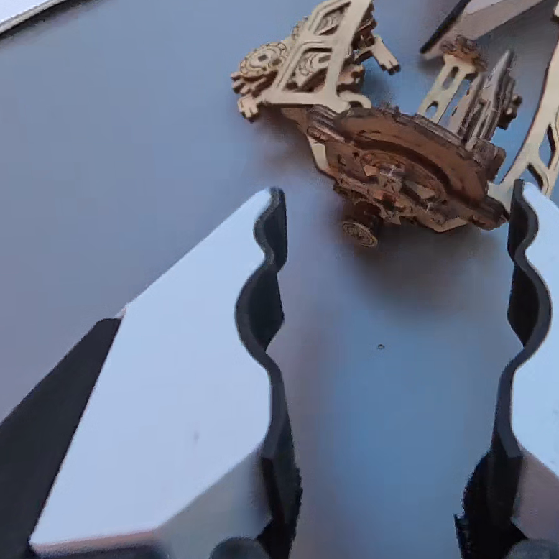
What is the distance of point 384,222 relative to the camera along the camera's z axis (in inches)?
7.22

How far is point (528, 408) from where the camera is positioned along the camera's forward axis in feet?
0.236

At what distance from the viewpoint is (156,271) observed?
200 millimetres

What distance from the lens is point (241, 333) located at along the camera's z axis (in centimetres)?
9.3

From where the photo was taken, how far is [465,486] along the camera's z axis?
155 millimetres

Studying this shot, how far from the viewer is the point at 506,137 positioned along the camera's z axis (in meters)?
0.193

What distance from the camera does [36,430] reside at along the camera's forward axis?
0.084 m

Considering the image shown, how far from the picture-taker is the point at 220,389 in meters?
0.084
